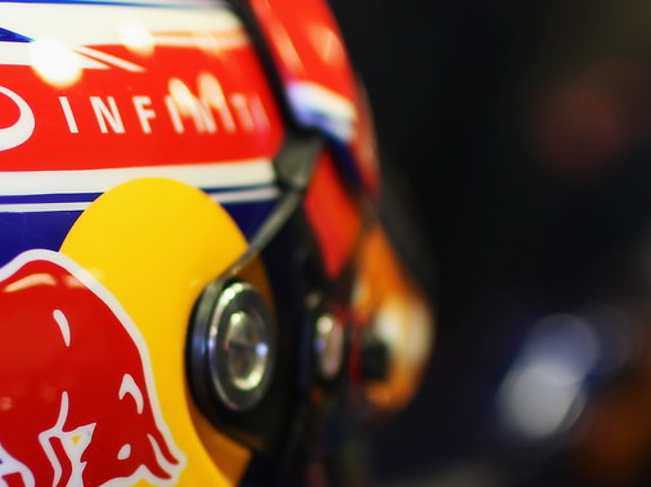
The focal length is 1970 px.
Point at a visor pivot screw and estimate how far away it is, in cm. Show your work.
Position in the image: (239, 346)
Edges: (239, 280), (239, 410)
Size in the image = 410 - 280 = 130 px
Actual size ≈ 2.6 cm
Depth = focal length * actual size / size in the image = 1970 * 2.6 / 130 = 39.4 cm
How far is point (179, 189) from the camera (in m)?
0.39
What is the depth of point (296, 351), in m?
0.41
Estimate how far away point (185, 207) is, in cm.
39.0
